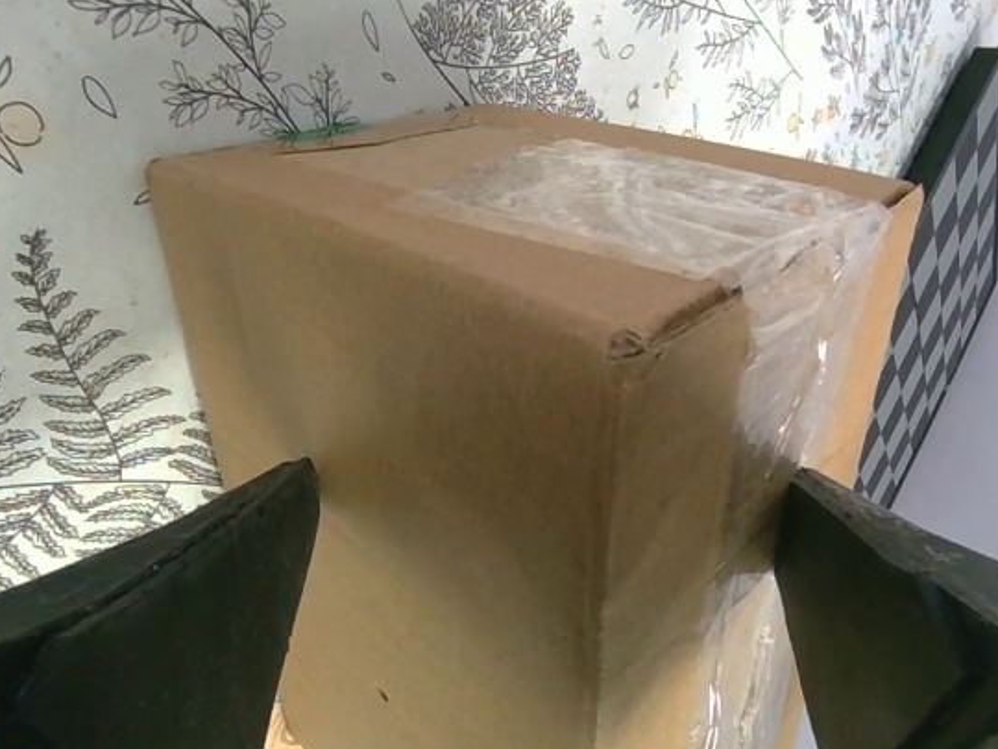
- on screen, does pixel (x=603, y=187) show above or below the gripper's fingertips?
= above
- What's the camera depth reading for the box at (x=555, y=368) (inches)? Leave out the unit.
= 4
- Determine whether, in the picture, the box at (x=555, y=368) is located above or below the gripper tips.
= above
